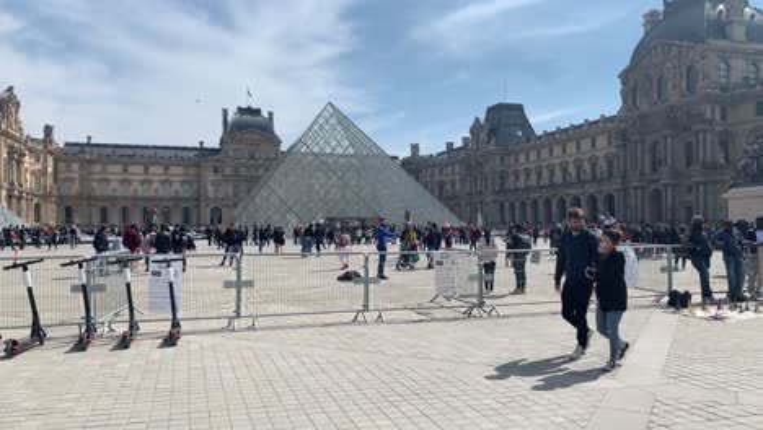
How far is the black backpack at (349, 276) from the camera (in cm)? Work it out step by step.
Opposite edges: (336, 277), (361, 276)
Actual span ~ 38.3 cm
Span in pixels = sqrt((361 - 336)**2 + (277 - 276)**2) = 25 px
Focal length ~ 650 px
Depth = focal length * actual span / span in pixels = 650 * 38.3 / 25 = 995.8 cm
